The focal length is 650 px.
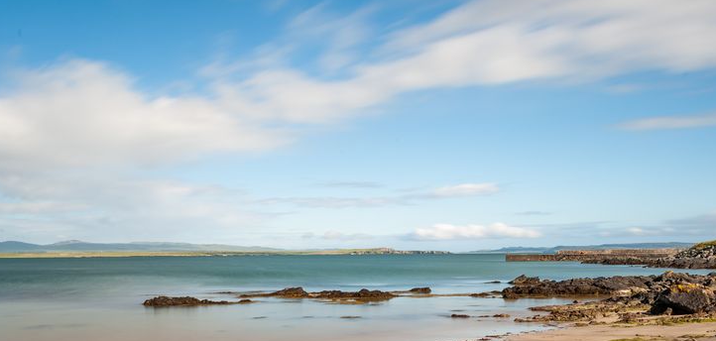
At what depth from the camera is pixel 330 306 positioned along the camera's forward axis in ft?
121

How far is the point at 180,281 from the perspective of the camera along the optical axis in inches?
2852

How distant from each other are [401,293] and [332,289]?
938 centimetres

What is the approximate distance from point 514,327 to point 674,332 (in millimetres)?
6832

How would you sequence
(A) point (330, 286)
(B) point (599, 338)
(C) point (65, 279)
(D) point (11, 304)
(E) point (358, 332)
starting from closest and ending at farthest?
(B) point (599, 338), (E) point (358, 332), (D) point (11, 304), (A) point (330, 286), (C) point (65, 279)

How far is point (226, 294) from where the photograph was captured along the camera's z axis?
157 feet

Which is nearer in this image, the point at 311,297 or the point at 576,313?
the point at 576,313

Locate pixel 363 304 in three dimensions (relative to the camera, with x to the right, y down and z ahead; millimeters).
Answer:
(312, 7756, 37595)

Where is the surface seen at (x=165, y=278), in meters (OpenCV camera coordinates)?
(-23.47, 13.13, 79.51)

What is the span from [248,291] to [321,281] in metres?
19.8

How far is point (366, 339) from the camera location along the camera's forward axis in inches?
896

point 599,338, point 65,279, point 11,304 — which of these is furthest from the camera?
point 65,279

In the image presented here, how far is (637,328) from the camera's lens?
2054 cm

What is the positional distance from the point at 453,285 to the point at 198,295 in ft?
71.6

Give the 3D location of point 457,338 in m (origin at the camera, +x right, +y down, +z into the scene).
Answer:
(3.38, 5.72, 22.15)

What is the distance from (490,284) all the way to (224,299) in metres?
26.3

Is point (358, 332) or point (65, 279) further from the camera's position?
point (65, 279)

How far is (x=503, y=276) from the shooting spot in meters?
79.0

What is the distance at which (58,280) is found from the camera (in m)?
74.2

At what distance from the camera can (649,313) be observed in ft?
81.3

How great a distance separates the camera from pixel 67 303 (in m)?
40.9

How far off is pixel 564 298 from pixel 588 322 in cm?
1502

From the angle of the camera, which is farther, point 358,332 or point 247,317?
point 247,317
